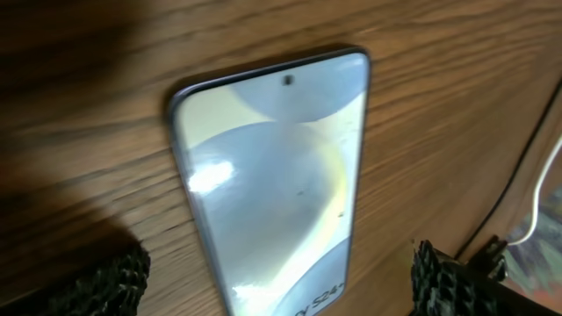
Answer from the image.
Operator: Need the vertical delta between the gripper's pointing axis and the phone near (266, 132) in gripper coordinates. Measure in centimetres. Just the number. Positive means up.
Robot: 3.8
Operator: For alignment with the phone, what lateral step should the arm take in centimetres? Just the number. Use signs: + is right.
Robot: -0.4
Operator: What depth would a depth sensor at the camera report for the phone in centimetres? Just the number.
Robot: 9.5
